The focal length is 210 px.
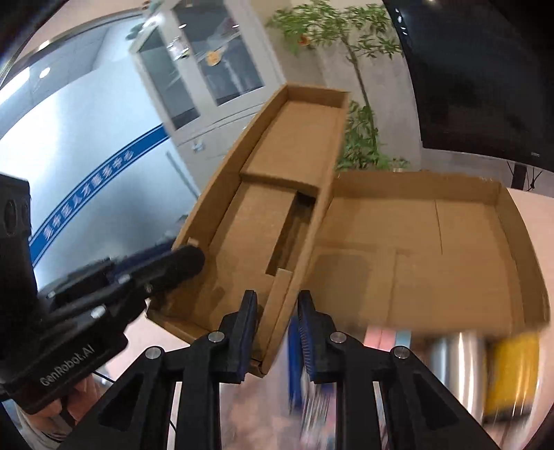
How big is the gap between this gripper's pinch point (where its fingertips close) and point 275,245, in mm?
32

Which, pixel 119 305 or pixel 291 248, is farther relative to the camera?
pixel 291 248

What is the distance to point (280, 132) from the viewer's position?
18.1 cm

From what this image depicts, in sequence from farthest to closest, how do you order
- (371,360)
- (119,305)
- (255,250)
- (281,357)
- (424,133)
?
(424,133) → (281,357) → (255,250) → (119,305) → (371,360)

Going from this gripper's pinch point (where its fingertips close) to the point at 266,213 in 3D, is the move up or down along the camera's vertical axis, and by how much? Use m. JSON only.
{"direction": "up", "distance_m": 0.052}

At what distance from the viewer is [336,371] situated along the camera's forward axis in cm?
6.2

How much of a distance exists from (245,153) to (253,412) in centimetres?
40.6

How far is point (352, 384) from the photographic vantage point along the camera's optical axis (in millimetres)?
52

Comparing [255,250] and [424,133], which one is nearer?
[255,250]

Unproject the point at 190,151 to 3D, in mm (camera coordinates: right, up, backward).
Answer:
(-599, 571, -1271)

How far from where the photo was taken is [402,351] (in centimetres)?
6.3

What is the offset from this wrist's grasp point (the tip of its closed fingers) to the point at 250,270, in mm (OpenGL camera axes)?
(-19, 14, -4)

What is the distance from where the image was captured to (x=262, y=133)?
183mm

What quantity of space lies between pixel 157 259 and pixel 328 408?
0.34 metres

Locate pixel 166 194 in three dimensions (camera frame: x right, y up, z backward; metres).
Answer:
(-0.936, 0.340, -1.554)

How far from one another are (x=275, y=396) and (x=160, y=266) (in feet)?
1.12

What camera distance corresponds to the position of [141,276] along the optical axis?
0.318 ft

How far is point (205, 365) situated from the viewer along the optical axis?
5.8cm

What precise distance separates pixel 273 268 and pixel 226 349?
0.07 meters

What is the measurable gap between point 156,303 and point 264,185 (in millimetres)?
116

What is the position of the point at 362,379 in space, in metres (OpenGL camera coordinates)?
(0.027, -0.047, -0.053)

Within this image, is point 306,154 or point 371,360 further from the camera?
point 306,154

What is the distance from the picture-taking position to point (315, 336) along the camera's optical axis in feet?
0.26

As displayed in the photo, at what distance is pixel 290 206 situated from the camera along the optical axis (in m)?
0.15

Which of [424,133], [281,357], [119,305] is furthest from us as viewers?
[424,133]

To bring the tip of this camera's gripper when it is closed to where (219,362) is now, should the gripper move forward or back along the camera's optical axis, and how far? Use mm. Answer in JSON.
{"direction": "back", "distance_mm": 63}

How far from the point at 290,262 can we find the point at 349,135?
1098 mm
